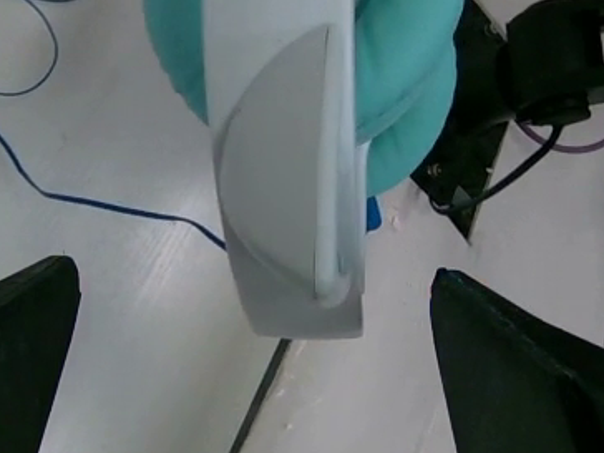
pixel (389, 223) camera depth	20.0 inches
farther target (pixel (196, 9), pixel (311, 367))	pixel (311, 367)
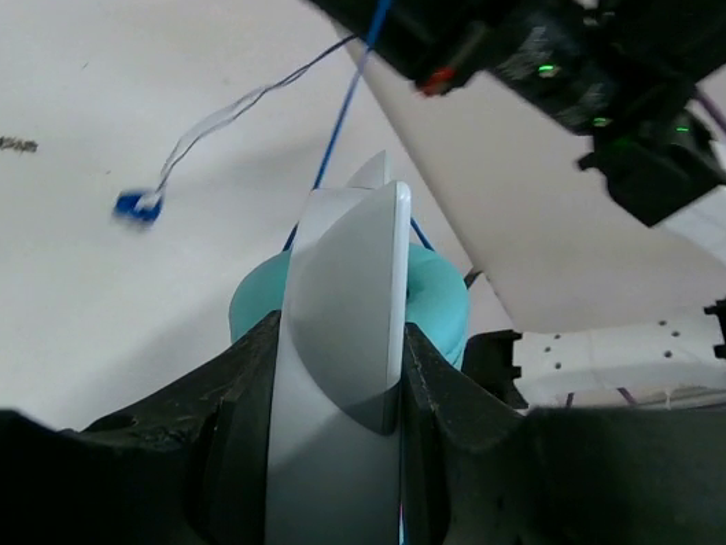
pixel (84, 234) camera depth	17.5 inches
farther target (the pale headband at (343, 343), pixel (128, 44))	pixel (128, 44)
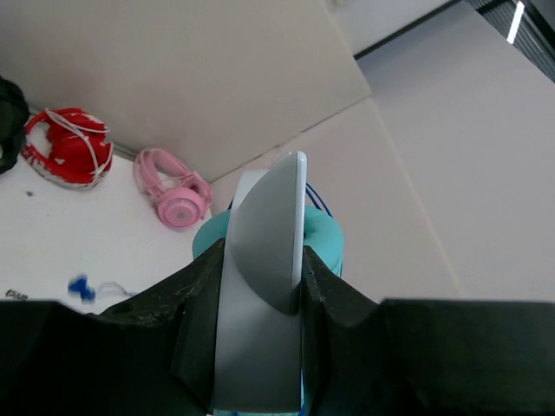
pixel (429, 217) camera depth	30.4 inches
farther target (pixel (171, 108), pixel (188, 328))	pixel (171, 108)
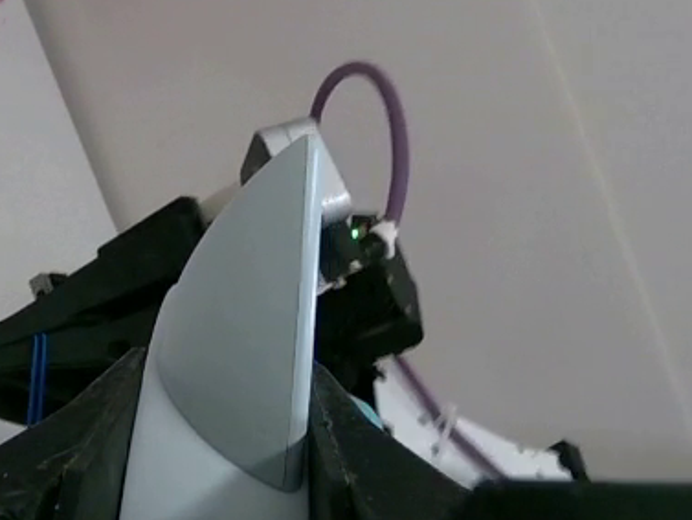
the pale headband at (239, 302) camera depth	4.9 inches
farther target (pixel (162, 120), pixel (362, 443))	pixel (162, 120)
